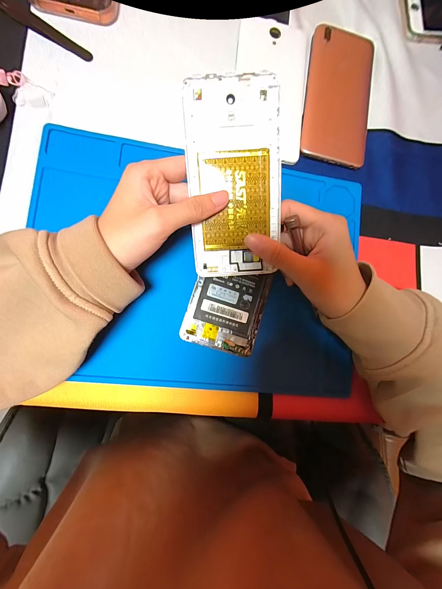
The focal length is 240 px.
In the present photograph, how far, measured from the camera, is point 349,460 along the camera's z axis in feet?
1.55

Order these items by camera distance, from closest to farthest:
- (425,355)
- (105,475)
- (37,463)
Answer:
(425,355) < (105,475) < (37,463)

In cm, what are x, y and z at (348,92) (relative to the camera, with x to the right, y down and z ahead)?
(14.0, -22.2, 26.7)

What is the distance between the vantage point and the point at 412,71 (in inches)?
11.30

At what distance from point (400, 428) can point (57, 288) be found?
32.3 centimetres

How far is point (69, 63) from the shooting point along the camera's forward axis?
0.23 metres

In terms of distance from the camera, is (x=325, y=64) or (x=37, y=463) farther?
(x=37, y=463)

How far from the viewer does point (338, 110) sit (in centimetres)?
26.4

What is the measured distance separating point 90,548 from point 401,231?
39.6cm

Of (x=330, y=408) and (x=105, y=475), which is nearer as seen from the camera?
(x=105, y=475)

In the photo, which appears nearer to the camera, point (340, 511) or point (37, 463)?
point (37, 463)

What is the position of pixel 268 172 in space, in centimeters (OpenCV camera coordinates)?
(3.7, -9.5, 18.9)

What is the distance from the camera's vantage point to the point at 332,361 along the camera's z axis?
24.8cm

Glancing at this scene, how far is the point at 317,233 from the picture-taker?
0.640 ft

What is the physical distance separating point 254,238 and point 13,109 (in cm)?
25.0

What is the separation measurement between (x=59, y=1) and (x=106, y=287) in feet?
0.93

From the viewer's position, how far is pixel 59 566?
0.472 feet

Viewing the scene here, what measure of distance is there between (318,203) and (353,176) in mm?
56

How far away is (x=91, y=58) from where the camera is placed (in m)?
0.24

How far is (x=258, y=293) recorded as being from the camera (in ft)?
0.78

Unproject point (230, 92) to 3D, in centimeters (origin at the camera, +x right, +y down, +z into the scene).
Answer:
(0.7, -14.5, 17.5)

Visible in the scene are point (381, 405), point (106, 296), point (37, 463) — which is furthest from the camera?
point (37, 463)

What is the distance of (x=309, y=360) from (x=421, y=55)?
15.21 inches
